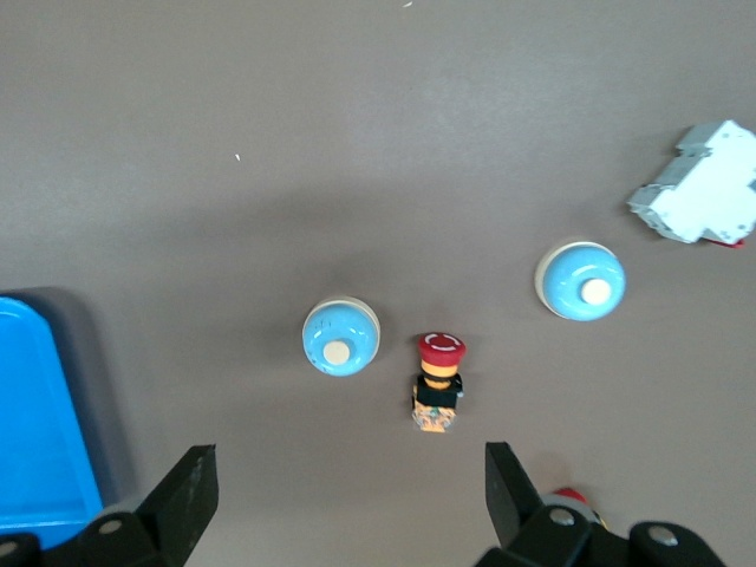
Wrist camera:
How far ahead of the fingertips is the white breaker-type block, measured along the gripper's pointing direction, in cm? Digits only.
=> 16.3
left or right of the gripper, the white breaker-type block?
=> right
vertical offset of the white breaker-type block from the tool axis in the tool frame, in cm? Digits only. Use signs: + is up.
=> +10.2
